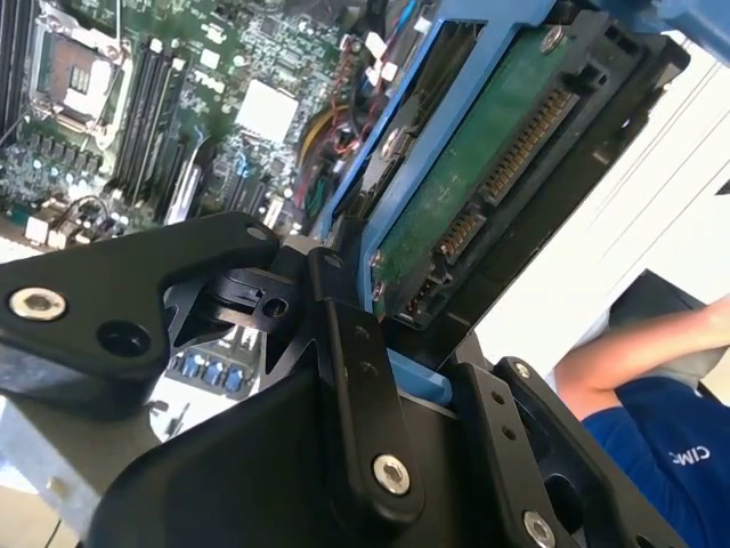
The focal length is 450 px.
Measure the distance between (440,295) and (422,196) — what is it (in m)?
0.029

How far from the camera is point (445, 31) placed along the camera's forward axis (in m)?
0.151

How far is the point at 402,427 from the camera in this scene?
2.94 inches

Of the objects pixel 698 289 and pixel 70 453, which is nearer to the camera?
pixel 70 453

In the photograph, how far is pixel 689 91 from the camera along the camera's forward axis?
1.414 ft

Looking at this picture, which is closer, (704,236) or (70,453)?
(70,453)

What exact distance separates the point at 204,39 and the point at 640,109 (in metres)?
0.390

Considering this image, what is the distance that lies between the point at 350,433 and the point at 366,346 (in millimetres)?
23

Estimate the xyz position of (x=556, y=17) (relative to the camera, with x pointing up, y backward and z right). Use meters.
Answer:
(0.053, -0.094, 0.041)

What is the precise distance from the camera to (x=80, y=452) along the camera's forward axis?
6.1 centimetres

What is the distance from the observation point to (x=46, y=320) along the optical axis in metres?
0.064

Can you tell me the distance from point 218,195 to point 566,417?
40.9 cm

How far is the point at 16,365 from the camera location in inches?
2.41

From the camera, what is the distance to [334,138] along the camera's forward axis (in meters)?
0.377

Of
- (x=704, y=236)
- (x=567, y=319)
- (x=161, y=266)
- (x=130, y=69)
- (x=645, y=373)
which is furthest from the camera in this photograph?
(x=645, y=373)

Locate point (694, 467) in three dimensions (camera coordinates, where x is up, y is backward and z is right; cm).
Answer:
(-31.3, -71.4, 52.8)

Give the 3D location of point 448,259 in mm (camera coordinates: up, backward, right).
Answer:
(3, -103, 20)

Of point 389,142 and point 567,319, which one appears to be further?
point 567,319

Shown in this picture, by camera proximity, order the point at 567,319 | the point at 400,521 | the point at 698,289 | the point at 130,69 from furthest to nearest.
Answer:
1. the point at 698,289
2. the point at 567,319
3. the point at 130,69
4. the point at 400,521

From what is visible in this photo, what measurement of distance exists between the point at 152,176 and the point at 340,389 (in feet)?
1.407

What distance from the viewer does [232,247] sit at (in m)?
0.100

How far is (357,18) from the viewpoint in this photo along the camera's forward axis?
0.380 meters

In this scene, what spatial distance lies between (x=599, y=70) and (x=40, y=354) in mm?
102
